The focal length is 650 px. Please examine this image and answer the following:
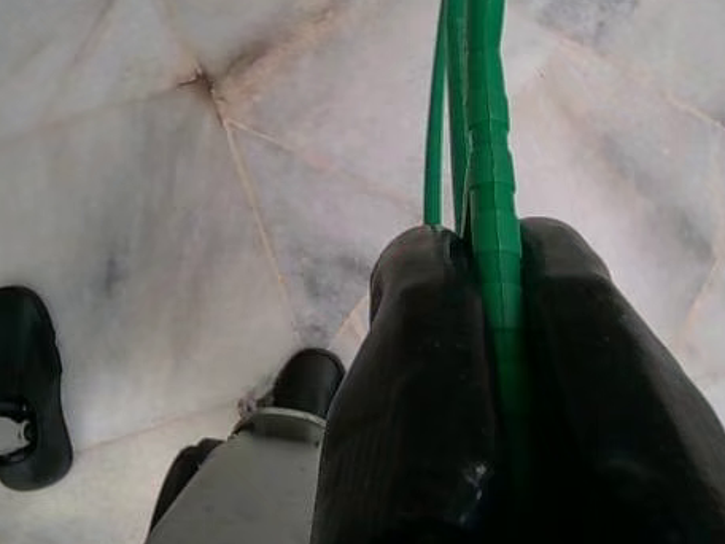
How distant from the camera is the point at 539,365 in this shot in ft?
0.21

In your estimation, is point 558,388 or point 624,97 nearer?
point 558,388

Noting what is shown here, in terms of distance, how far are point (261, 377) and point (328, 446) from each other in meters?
0.59

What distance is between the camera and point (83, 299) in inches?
25.30

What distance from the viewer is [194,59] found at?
24.98 inches

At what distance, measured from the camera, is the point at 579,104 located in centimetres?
63.7

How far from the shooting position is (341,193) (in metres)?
0.64

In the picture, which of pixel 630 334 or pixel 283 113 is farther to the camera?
pixel 283 113

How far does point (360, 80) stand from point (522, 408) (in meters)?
0.60

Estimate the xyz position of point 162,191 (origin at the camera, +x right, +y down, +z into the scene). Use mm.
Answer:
(-197, -80, 638)

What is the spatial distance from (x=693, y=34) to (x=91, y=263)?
65.4 cm

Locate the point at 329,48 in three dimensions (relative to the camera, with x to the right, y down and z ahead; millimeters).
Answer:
(-33, -224, 632)

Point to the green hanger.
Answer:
(484, 59)

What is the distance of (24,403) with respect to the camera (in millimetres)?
594

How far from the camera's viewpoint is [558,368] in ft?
0.20

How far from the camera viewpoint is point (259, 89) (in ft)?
2.08

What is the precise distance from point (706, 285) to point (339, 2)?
0.47 m
